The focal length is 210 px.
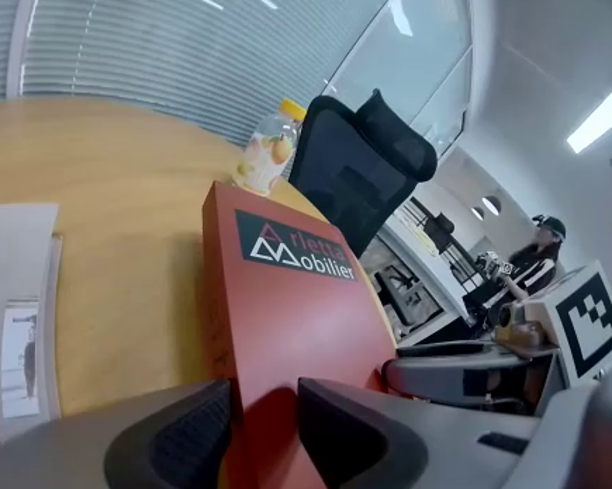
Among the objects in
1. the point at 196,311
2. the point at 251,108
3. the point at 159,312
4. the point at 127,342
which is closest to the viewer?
the point at 127,342

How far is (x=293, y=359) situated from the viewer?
108 millimetres

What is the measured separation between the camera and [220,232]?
12.5 cm

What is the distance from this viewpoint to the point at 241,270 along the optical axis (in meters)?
0.119

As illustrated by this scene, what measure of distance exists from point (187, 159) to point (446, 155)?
403.8cm

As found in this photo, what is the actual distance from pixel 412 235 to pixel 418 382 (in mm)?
1437

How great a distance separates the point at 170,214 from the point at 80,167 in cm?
15.0

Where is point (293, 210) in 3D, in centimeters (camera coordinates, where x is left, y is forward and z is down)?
(1.1, 19.0, -3.1)

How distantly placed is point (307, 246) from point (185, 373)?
13.0 cm

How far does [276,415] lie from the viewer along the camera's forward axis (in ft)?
0.281

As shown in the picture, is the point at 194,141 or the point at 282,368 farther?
the point at 194,141

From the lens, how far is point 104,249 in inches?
5.35

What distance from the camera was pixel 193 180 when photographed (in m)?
0.307

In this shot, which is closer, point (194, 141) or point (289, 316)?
point (289, 316)

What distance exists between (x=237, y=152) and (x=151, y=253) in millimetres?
464

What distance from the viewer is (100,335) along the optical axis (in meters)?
0.091

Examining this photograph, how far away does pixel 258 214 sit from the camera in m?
0.153

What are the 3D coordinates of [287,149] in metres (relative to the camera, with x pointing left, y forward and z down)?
(0.024, 0.319, -0.146)

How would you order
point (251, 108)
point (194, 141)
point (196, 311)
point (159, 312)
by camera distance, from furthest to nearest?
point (251, 108) > point (194, 141) > point (196, 311) > point (159, 312)

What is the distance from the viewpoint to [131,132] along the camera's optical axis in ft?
1.041

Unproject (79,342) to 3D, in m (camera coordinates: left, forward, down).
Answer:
(0.141, 0.078, 0.058)

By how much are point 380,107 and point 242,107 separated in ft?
1.667

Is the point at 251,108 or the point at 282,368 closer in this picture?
the point at 282,368
